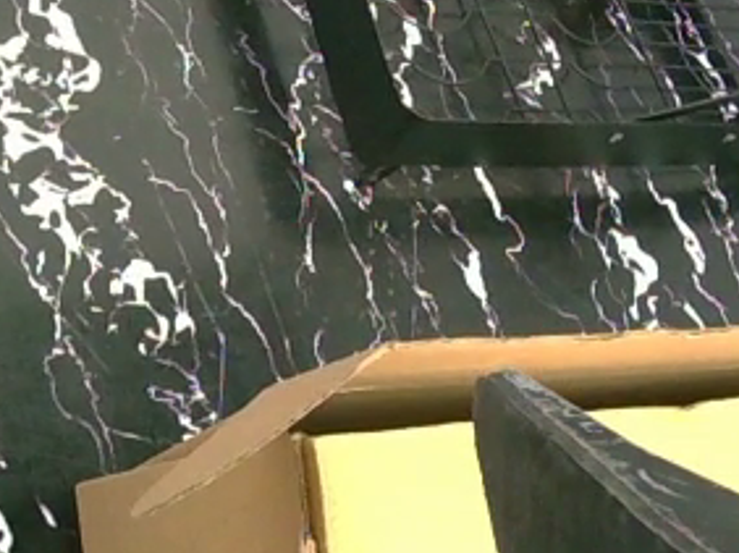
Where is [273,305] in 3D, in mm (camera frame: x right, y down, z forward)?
(-47, 14, 491)

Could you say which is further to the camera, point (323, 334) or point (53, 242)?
point (323, 334)

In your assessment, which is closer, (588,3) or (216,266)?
(216,266)

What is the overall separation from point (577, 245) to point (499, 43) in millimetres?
143

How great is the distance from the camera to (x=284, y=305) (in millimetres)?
495

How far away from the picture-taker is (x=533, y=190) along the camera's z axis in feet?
2.02

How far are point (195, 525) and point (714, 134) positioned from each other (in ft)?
1.45

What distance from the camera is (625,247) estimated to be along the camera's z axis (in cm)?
63.4

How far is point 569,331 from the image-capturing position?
1.915ft

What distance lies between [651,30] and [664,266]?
198 millimetres

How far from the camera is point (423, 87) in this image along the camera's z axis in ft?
1.99

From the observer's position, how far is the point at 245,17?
1.837ft

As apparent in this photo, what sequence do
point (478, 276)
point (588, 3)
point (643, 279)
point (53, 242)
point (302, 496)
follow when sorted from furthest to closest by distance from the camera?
point (588, 3) > point (643, 279) > point (478, 276) > point (53, 242) > point (302, 496)

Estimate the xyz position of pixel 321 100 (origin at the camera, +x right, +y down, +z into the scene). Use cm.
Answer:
(-2.7, -9.7, 56.2)

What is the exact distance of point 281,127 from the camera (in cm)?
54.0

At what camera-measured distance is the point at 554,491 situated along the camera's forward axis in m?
0.12

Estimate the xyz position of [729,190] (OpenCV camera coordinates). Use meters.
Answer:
(0.239, -0.058, 0.711)

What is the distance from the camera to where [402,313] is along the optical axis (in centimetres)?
53.0

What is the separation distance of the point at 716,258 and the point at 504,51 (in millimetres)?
188

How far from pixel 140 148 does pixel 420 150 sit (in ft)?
0.47

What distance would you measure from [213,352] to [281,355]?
0.113ft

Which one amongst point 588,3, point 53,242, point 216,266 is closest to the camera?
point 53,242

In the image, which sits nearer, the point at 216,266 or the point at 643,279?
the point at 216,266
